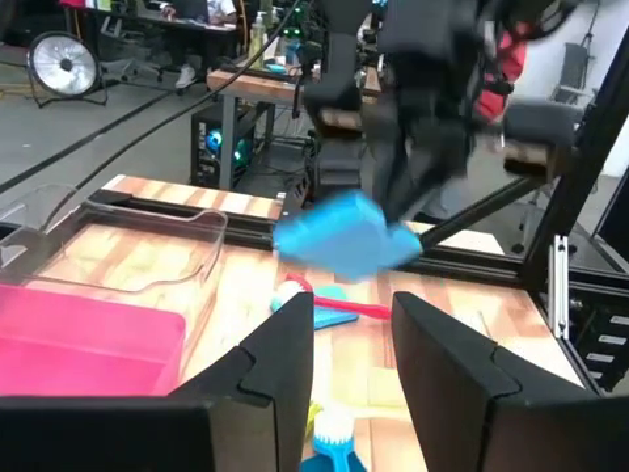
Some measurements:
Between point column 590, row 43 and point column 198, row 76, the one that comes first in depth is point column 590, row 43.
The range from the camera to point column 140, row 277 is 0.58 meters.
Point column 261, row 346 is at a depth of 0.07 meters.
